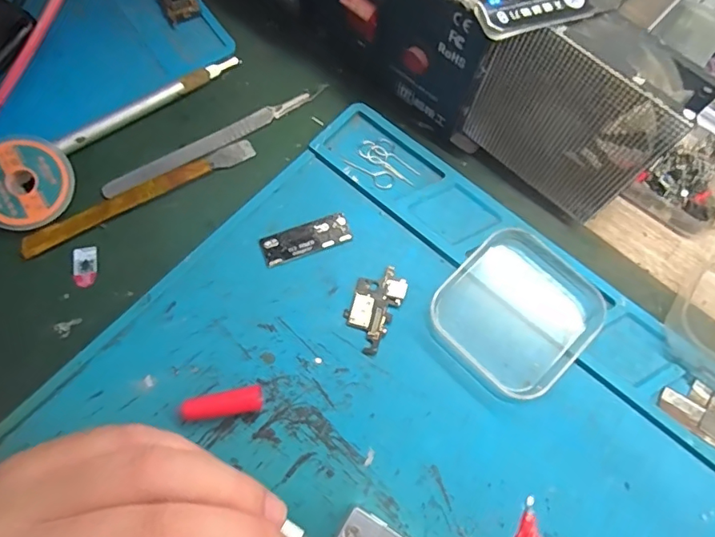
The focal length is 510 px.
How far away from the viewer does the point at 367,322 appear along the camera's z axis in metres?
0.235

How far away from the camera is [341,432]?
0.220 metres

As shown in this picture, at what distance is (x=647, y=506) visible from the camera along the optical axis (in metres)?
0.211

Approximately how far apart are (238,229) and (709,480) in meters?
0.237

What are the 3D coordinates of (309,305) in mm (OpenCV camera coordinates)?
(-23, 17, 239)

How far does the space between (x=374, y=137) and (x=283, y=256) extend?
0.082 metres

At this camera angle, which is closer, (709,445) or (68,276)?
(709,445)

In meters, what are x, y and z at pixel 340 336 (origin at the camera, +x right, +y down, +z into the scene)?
(-0.008, 0.031, 0.235)

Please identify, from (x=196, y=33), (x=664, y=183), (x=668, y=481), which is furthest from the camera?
(x=196, y=33)

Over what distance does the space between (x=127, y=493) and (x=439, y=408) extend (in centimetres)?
12.9

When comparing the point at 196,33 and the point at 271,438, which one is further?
the point at 196,33

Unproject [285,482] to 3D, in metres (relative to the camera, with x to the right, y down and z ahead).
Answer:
(-0.030, 0.089, 0.211)

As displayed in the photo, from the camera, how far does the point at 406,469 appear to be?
0.708 ft

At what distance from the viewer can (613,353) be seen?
0.764 feet

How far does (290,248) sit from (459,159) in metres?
0.103

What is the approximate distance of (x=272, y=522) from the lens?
0.561 feet

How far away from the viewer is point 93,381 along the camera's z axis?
223 mm

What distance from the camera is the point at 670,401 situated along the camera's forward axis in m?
0.229

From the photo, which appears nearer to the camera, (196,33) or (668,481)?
(668,481)

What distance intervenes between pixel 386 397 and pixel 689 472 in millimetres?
132

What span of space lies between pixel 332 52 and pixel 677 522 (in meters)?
0.275

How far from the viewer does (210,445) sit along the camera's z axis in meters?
0.217

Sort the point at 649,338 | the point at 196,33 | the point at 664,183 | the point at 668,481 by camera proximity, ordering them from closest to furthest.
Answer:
the point at 668,481 → the point at 649,338 → the point at 664,183 → the point at 196,33
